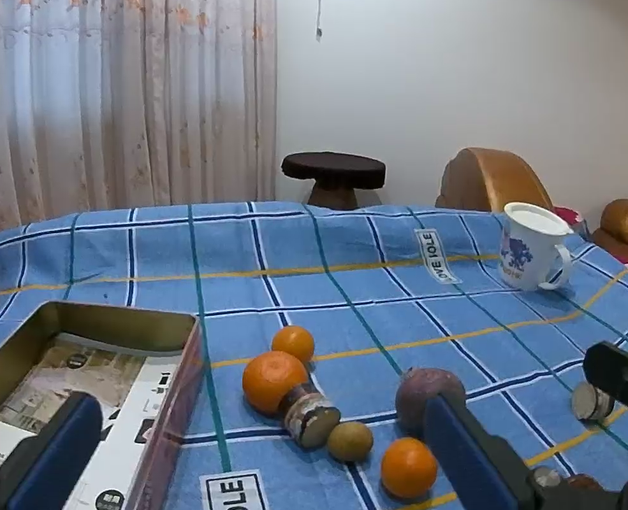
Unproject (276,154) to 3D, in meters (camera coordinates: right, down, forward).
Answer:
(-0.251, -0.704, 2.652)

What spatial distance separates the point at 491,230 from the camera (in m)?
0.558

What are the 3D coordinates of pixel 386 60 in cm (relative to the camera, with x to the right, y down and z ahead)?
(50.5, -128.2, 231.8)

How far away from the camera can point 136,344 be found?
0.298 meters

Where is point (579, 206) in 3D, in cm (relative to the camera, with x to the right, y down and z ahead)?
(191.4, -37.8, 231.1)

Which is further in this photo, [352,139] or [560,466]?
[352,139]

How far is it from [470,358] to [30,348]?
0.388m

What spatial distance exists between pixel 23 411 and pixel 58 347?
0.260 feet

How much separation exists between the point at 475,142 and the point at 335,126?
0.955 metres

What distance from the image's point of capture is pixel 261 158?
7.992ft

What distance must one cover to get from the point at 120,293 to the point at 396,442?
0.323 metres

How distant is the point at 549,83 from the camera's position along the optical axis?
209.9cm

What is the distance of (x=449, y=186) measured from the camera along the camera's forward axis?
1988 millimetres

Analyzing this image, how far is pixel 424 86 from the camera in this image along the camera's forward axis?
232.2 cm

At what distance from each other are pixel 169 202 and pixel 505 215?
143.4 cm

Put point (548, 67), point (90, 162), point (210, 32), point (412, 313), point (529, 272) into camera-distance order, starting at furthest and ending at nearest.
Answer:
point (548, 67) → point (210, 32) → point (90, 162) → point (529, 272) → point (412, 313)

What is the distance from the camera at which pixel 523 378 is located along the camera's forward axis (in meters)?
0.306

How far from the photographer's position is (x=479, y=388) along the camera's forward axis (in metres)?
0.293

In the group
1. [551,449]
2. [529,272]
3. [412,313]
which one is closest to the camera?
[551,449]

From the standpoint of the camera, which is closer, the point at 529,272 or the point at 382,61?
the point at 529,272

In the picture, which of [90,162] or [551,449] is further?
[90,162]

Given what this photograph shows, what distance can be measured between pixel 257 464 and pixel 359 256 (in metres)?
0.317

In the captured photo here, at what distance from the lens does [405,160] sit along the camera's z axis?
253.1 cm
